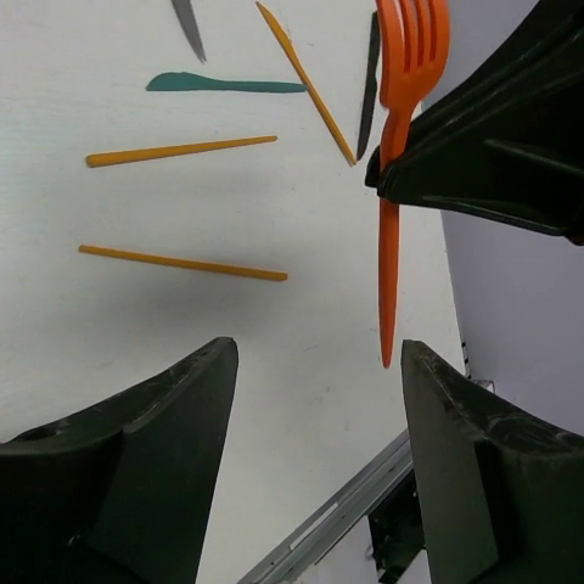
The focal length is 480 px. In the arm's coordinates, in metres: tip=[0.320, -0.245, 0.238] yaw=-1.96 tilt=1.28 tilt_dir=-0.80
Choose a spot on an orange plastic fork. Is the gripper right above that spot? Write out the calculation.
Orange plastic fork: at (414, 24)
Spot straight below the gripper: (29, 365)
Offset right in the picture ≈ -0.024 m (measured in the arm's xy plane; from this camera angle, the point appears right of the landing spot)
Offset up in the picture ≈ 0.075 m
Picture right, in the arm's axes = (cos(yaw), sin(yaw)) = (cos(-1.96), sin(-1.96)) = (-0.379, -0.925)
Picture up, in the arm's axes = (-sin(yaw), cos(yaw)) = (0.925, -0.379)
Move = offset right · picture right + offset up · picture up = -0.024 · (-0.379, -0.925) + 0.075 · (0.925, -0.379) = (0.078, -0.006) m
Goal = tip + move = (0.320, -0.245) + (0.078, -0.006) = (0.398, -0.251) m
Distance to move = √(0.078² + (-0.006)²) = 0.078 m
Lined up (within 0.02 m)? 0.078 ≥ 0.02, so no
